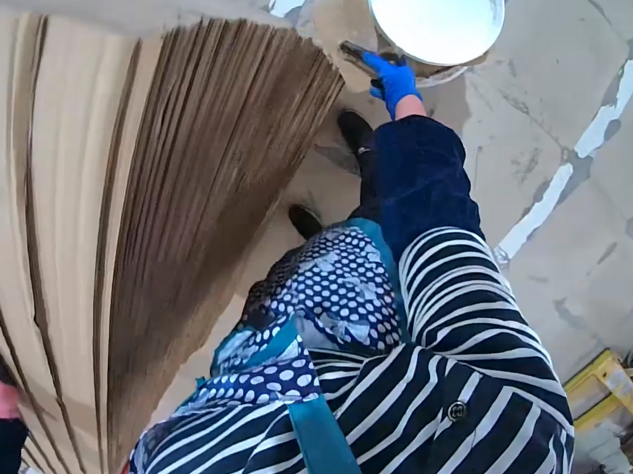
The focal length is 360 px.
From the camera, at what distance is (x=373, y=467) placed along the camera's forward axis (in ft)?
0.570

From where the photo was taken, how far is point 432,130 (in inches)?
16.47

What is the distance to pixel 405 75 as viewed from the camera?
540mm

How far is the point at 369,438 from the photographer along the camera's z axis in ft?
0.635

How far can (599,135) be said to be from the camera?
900mm

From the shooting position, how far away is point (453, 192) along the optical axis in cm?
37.9

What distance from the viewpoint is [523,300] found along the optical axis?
4.404ft

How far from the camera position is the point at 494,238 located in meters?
1.207
